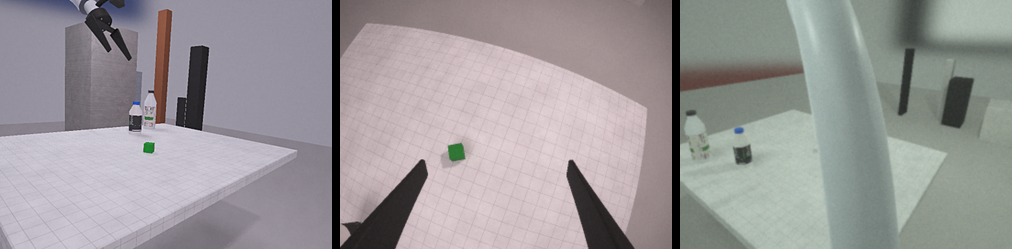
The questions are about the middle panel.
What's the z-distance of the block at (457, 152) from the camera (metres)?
Approx. 0.393 m.
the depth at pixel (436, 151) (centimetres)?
Approx. 41.9 cm.
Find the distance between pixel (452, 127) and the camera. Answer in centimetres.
Approx. 43.9 cm.
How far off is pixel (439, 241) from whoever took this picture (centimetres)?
Approx. 35.6 cm.
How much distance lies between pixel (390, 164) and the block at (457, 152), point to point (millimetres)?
Approx. 163 mm.
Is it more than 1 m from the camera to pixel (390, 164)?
No.
